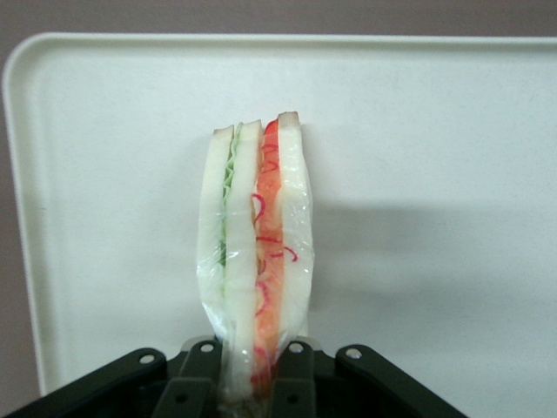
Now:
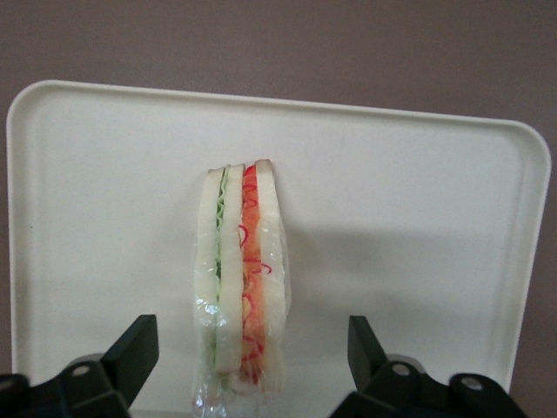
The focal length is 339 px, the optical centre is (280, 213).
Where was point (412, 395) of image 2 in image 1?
on the gripper
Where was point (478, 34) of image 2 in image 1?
out of view
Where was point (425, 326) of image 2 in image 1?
[500, 303]
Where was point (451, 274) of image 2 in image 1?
[532, 240]
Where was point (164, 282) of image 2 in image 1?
[194, 263]
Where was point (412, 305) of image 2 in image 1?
[484, 278]
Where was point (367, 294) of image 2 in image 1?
[430, 268]
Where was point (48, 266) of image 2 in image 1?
[65, 250]
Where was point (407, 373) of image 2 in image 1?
on the gripper
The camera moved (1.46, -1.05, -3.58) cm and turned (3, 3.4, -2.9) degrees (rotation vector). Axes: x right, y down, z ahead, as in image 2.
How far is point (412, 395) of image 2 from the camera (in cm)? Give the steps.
Match in image 1: it moves with the camera, so can't triangulate
Estimated depth ≈ 9.4 cm
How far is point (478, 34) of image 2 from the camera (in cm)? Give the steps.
Match in image 1: out of view, so can't triangulate
Estimated depth ≈ 22.8 cm
